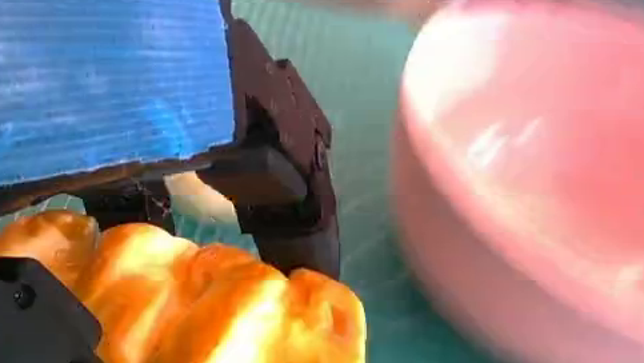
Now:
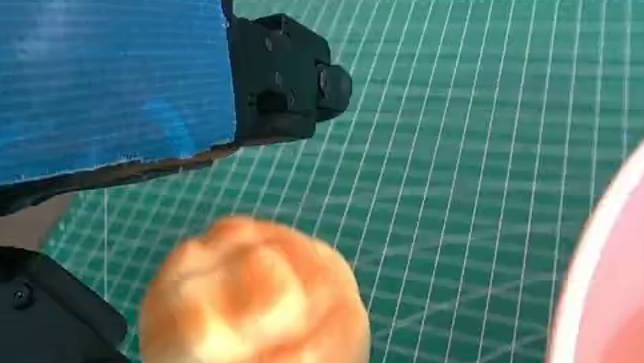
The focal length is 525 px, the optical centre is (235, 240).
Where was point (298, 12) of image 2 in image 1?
out of view
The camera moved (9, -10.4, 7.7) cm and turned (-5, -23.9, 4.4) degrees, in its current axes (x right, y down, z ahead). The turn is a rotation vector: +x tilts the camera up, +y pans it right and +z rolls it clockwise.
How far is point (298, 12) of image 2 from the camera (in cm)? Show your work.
Match in image 1: out of view, so can't triangulate
Depth ≈ 29.8 cm
